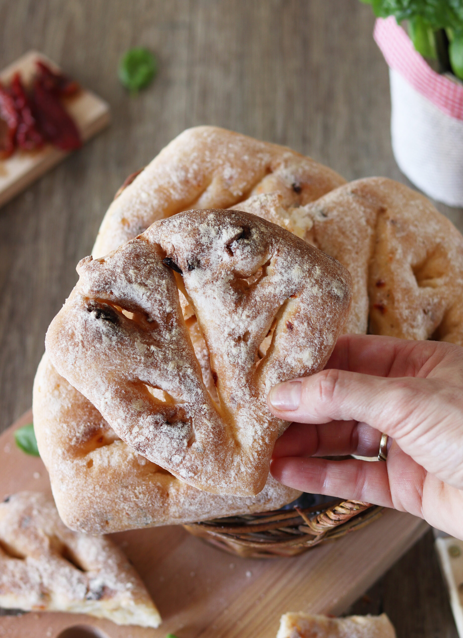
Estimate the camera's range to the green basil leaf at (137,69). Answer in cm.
~74.3 centimeters

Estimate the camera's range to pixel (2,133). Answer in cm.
~70.1 centimeters

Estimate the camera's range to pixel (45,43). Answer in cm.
~76.3 centimeters

